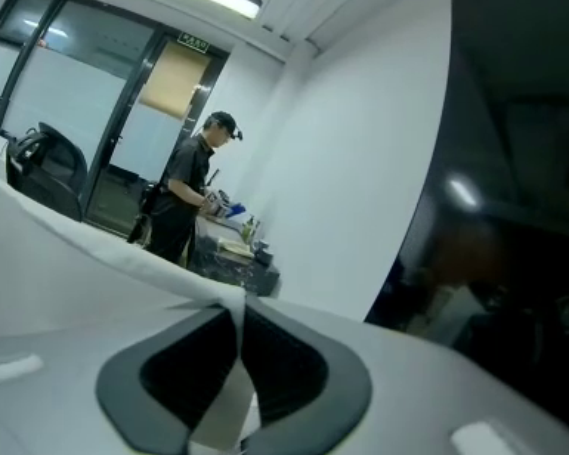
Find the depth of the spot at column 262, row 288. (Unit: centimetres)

126 cm.

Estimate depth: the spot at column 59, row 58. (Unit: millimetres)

1324 mm.

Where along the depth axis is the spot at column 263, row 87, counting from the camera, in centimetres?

218 cm.

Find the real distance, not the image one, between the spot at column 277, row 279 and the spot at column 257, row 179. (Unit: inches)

46 in.

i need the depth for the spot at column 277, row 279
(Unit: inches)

50 in.

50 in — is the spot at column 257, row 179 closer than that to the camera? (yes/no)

No.

